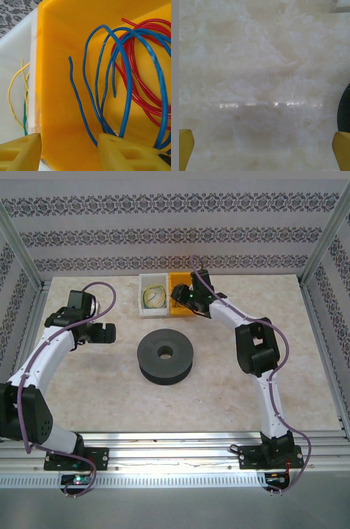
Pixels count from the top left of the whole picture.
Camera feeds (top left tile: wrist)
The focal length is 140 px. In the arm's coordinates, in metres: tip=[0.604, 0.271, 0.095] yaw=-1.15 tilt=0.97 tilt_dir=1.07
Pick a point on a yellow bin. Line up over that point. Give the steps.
Yellow bin: pixel (61, 71)
Spot straight below the gripper: (114, 134)
Gap right in the picture ≈ -0.022 m
Gap up in the picture ≈ 0.059 m
Picture right, in the arm's axes = (cos(yaw), sin(yaw)) = (cos(-1.15), sin(-1.15)) = (0.408, -0.913)
Picture up, in the arm's axes = (-sin(yaw), cos(yaw)) = (0.913, 0.408)
Move = gap right × picture right + gap up × picture up = -0.022 × (0.408, -0.913) + 0.059 × (0.913, 0.408) = (0.045, 0.044) m
Goal = tip + move = (0.604, 0.271) + (0.045, 0.044) = (0.649, 0.315) m
Length of the move = √(0.045² + 0.044²) = 0.063 m
Lined up already (within 0.02 m)? 0.063 ≥ 0.02, so no
